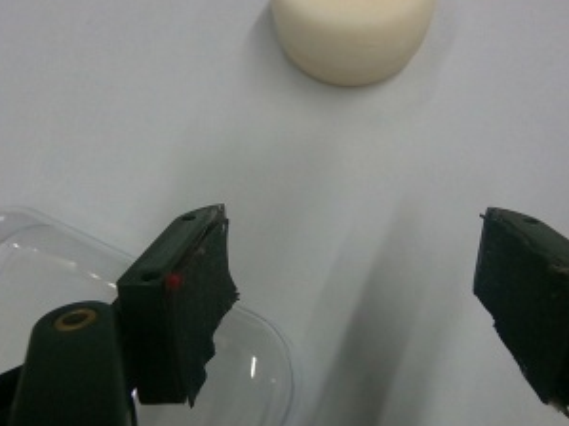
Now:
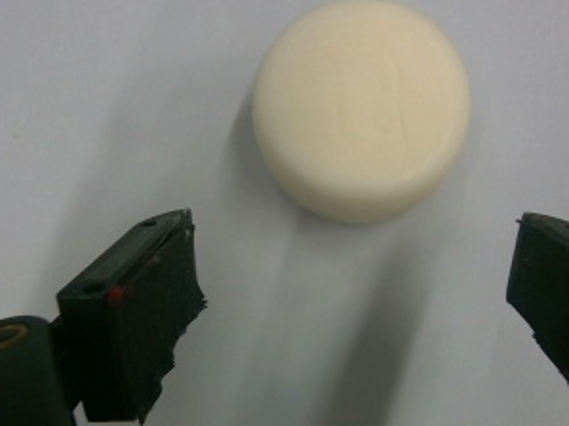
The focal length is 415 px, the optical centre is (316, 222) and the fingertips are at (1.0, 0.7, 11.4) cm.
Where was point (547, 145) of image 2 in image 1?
[510, 42]
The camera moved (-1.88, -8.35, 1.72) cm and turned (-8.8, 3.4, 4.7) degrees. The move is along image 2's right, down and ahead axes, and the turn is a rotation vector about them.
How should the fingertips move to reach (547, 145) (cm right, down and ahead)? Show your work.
In image 1: (510, 42)
Lens distortion: small
Corrected for the turn = (510, 42) rotated by (8.8, -3.4, -4.7) degrees = (477, -50)
Shift in y = -50 - 145 = -195 px
Pixels from centre = -50 - 222 = -272 px
Depth = (focal length * move down - pixels from centre * move ahead) / shift = (415 * (-8.35) - (-272) * 1.72) / (-195) = (-3465.25 - (-467.84)) / (-195) = -2997.41 / (-195) = 15.4 cm
Right of the camera = (x - centre x) * depth / focal length = (547 - 316) * 15.4 / 415 = 8.6 cm
Down from the camera = (y - centre y) * depth / focal length = (145 - 222) * 15.4 / 415 = -2.9 cm
From the fingertips = (right, down, depth) - fingertips = (8.6, -2.9, 15.4) - (1.0, 0.7, 11.4) = (7.6, -3.6, 4.0) cm
If I closed now, would that point be between the fingertips? no
